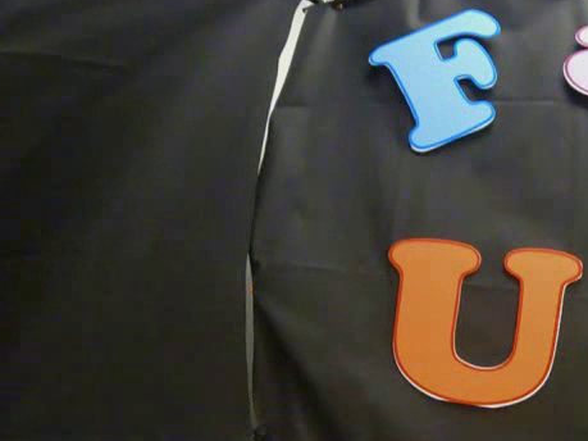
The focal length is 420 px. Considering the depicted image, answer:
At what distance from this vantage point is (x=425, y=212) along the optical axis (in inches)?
24.93

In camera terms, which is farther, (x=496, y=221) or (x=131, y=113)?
(x=131, y=113)

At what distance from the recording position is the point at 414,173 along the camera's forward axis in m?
0.664

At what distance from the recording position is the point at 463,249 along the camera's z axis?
1.910ft

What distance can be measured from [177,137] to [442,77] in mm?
474

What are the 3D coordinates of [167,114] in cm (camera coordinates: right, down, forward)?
(-23.8, -22.2, 69.4)

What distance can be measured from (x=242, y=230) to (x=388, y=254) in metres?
0.279

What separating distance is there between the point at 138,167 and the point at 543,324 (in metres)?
0.704

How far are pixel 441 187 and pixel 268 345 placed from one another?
44.2cm

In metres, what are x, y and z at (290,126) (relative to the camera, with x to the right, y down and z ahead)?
(-0.018, -0.213, 0.806)

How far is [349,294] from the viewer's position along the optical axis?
2.178ft

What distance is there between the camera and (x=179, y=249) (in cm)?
69.4

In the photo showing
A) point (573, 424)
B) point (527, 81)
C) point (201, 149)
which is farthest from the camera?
point (201, 149)

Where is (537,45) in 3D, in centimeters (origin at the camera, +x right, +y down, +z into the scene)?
(39.1, -40.2, 60.2)

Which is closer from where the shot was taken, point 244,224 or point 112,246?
point 112,246

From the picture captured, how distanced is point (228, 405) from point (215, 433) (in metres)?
0.068

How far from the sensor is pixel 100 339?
0.594 meters

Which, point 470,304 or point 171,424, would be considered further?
point 171,424

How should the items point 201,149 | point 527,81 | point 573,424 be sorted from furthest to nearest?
1. point 201,149
2. point 527,81
3. point 573,424

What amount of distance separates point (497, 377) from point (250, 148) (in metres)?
0.637

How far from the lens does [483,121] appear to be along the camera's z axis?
61.8 cm

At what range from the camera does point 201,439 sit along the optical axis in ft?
2.148

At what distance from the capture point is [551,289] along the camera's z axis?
496 mm
